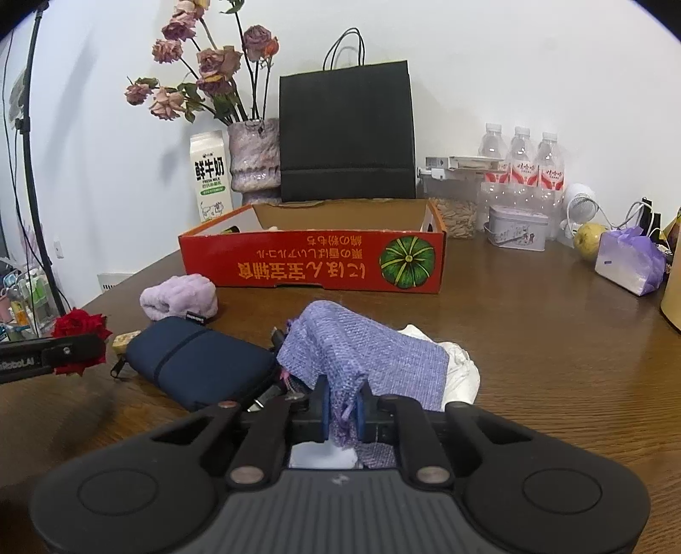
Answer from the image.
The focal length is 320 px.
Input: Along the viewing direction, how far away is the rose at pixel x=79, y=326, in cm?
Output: about 18 cm
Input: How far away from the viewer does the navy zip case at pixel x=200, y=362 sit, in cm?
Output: about 20 cm
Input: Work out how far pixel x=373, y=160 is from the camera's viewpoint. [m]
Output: about 0.51 m
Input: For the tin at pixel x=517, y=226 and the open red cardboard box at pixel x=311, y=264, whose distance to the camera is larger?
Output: the tin
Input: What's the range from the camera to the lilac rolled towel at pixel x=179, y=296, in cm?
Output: about 27 cm
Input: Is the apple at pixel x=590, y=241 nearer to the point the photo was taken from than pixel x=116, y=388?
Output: nope
